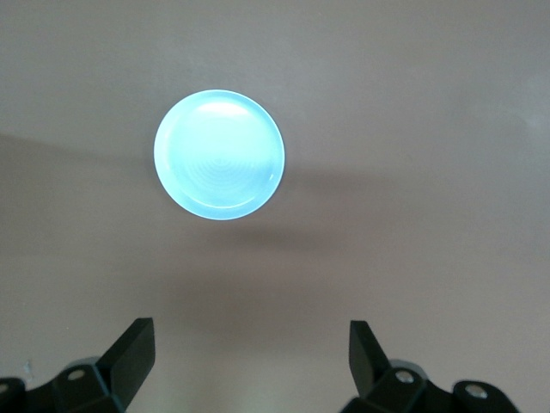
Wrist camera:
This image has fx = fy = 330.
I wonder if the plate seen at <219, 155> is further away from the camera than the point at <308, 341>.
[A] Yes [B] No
[B]
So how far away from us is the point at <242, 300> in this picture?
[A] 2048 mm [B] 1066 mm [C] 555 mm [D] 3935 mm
[C]
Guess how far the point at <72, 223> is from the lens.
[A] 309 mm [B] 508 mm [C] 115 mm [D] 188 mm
[B]
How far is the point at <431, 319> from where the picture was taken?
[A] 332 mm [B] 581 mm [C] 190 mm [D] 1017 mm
[B]
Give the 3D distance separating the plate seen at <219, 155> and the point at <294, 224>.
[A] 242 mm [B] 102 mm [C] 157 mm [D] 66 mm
[C]
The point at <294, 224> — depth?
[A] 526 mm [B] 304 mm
[A]
